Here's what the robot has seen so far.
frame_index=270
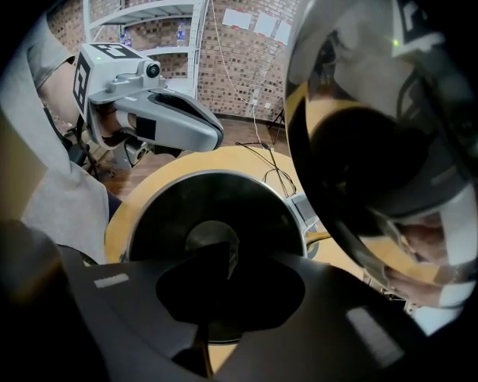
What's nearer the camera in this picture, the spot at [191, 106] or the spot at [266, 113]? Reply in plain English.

I'd say the spot at [191, 106].

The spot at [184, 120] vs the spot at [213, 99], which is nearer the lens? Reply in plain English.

The closer one is the spot at [184, 120].

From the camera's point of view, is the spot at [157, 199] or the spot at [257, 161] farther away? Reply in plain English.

The spot at [257, 161] is further away.

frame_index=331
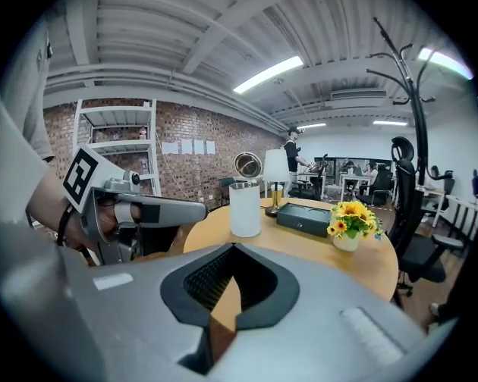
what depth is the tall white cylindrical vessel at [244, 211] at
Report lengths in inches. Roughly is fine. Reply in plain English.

Roughly 18 inches from the viewpoint.

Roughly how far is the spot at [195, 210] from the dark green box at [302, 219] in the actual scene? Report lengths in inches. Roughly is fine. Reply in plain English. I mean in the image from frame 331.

approx 19 inches

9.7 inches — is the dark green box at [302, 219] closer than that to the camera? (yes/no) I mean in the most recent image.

no

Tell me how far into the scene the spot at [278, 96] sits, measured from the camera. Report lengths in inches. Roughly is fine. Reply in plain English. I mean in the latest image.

Looks like 98 inches.

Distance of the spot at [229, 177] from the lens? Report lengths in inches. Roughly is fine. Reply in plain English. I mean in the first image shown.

Roughly 4 inches.

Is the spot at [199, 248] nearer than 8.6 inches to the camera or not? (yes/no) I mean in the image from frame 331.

no

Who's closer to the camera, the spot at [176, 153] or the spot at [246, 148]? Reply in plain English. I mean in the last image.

The spot at [176, 153], it seems.

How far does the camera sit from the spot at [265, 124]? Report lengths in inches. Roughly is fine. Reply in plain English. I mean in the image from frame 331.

150 inches.

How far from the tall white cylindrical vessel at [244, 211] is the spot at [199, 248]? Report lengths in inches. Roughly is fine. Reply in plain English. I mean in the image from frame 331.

Straight line: 9 inches.

